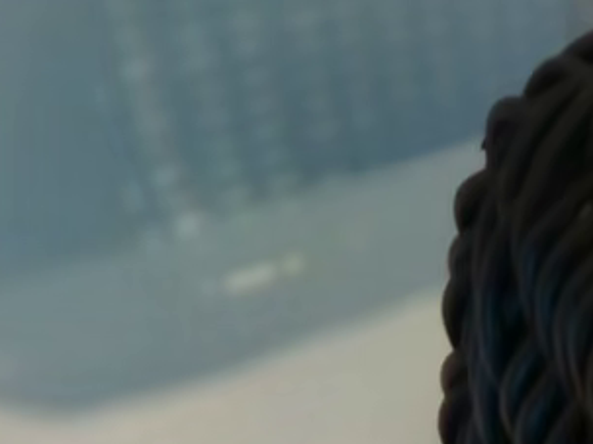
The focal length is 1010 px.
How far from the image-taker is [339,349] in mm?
322

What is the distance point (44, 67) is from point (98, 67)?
0.047 feet

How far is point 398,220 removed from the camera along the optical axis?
0.313 metres

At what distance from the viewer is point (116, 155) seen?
269 mm

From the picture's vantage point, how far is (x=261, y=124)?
0.284 meters

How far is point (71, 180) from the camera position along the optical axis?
265mm

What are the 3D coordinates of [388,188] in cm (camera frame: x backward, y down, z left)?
(-30.8, -1.0, -2.8)

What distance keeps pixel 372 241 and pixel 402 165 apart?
0.082ft

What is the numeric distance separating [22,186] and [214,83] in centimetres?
5.9

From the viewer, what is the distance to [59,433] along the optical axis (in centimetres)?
29.0

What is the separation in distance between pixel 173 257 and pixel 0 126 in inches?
2.48

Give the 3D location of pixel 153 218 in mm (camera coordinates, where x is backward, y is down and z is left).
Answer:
(-280, -1, 40)

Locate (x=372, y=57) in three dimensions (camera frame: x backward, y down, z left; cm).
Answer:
(-29.0, -4.7, -2.2)

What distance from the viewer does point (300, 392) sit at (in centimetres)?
32.2

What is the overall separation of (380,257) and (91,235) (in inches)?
3.62

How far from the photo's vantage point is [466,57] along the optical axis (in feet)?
0.989

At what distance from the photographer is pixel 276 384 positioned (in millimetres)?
318

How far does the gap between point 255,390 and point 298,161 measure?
0.244 ft
